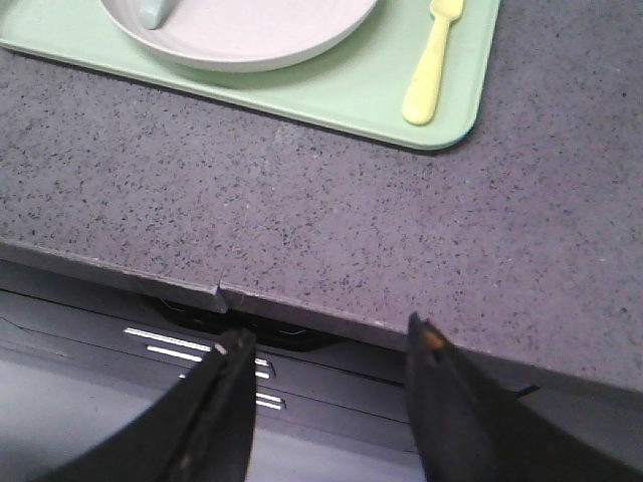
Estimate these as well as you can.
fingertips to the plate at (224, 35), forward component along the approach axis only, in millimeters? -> 313 millimeters
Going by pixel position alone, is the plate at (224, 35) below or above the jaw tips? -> above
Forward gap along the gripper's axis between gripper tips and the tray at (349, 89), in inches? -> 10.8 inches
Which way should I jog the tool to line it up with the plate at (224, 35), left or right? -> left
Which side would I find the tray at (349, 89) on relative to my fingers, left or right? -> right
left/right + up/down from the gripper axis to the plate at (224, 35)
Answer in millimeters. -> left by 78 millimeters and up by 76 millimeters
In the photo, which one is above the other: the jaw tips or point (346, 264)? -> point (346, 264)
